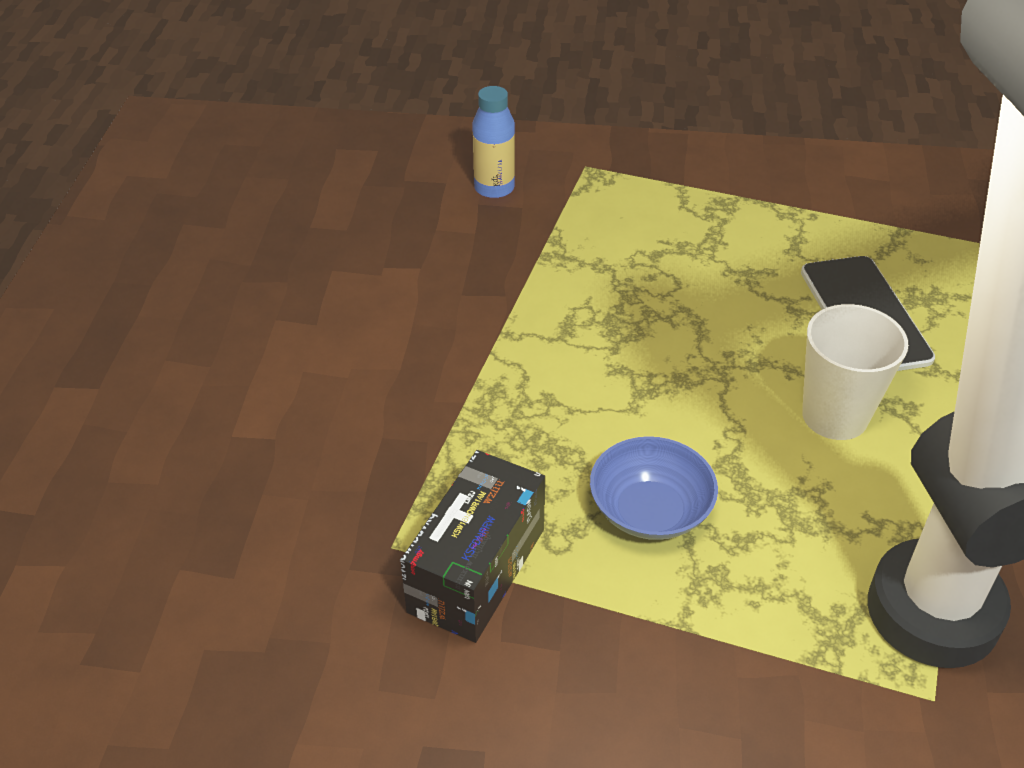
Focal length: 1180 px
In this image, the depth of the bowl at pixel <653, 487> is roughly 98.4 cm.
The image puts the bottle at pixel <493, 144> at a depth of 122.6 cm.
In camera coordinates, the surface at <330, 56> has a depth of 277.2 cm.
The distance separating the cup at pixel <842, 388> and the box at pixel <474, 545> is roughly 34.0 cm.
The depth of the box at pixel <474, 545> is 86.0 cm.
The camera is separated from the cup at pixel <842, 388> by 97.2 cm.
